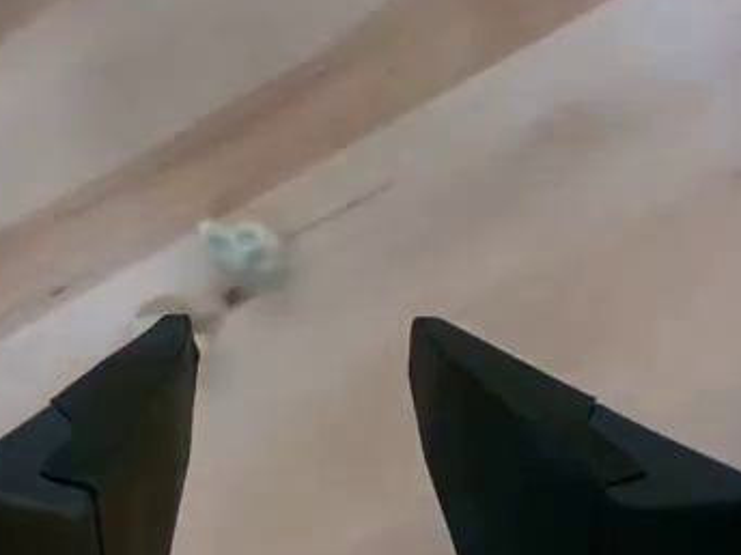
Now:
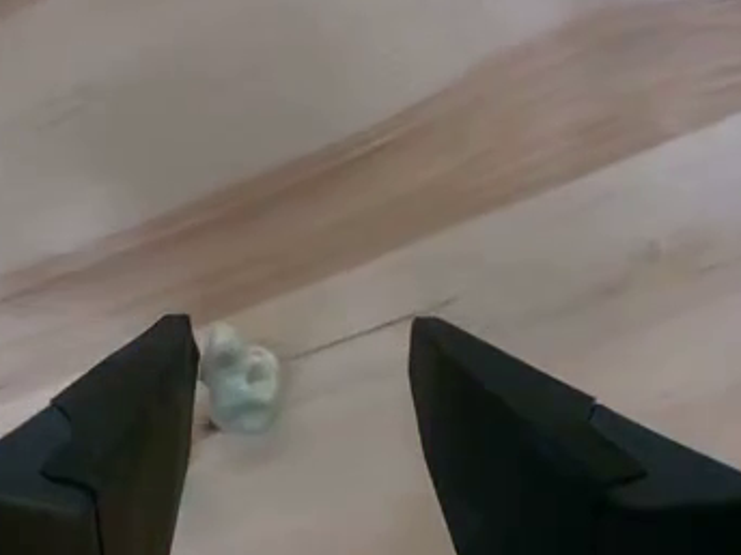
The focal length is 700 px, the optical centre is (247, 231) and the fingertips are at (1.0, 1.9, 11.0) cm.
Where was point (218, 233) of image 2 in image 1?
[222, 144]
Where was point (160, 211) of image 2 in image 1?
[174, 131]
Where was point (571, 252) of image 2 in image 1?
[484, 131]
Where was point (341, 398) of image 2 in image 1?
[332, 263]
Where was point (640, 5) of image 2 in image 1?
out of view
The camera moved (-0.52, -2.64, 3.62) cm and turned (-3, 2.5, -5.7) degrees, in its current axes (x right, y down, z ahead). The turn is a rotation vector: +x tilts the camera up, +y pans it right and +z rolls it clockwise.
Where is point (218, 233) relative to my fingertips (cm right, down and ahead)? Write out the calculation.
Match in image 1: (222, 144)
Lens distortion: small
Without the rotation = (222, 144) rotated by (3, -2.5, 5.7) degrees = (202, 103)
Disparity in y = 103 - 233 = -130 px
Pixels from centre = 103 - 231 = -128 px
Depth = (focal length * move down - pixels from centre * move ahead) / disparity = (700 * (-2.64) - (-128) * 3.62) / (-130) = (-1848 - (-463.36)) / (-130) = -1384.64 / (-130) = 10.7 cm
Right of the camera = (x - centre x) * depth / focal length = (218 - 247) * 10.7 / 700 = -0.4 cm
Down from the camera = (y - centre y) * depth / focal length = (233 - 231) * 10.7 / 700 = 0.0 cm
From the fingertips = (right, down, depth) - fingertips = (-0.4, 0.0, 10.7) - (1.0, 1.9, 11.0) = (-1.4, -1.9, -0.3) cm
Would closing now pinch that exact spot? no
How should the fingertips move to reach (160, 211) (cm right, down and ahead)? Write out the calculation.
Match in image 1: (174, 131)
Lens distortion: small
Without the rotation = (174, 131) rotated by (3, -2.5, 5.7) degrees = (154, 84)
Disparity in y = 84 - 211 = -127 px
Pixels from centre = 84 - 231 = -147 px
Depth = (focal length * move down - pixels from centre * move ahead) / disparity = (700 * (-2.64) - (-147) * 3.62) / (-127) = (-1848 - (-532.14)) / (-127) = -1315.86 / (-127) = 10.4 cm
Right of the camera = (x - centre x) * depth / focal length = (160 - 247) * 10.4 / 700 = -1.3 cm
Down from the camera = (y - centre y) * depth / focal length = (211 - 231) * 10.4 / 700 = -0.3 cm
From the fingertips = (right, down, depth) - fingertips = (-1.3, -0.3, 10.4) - (1.0, 1.9, 11.0) = (-2.3, -2.2, -0.6) cm
Would closing now pinch that exact spot? no
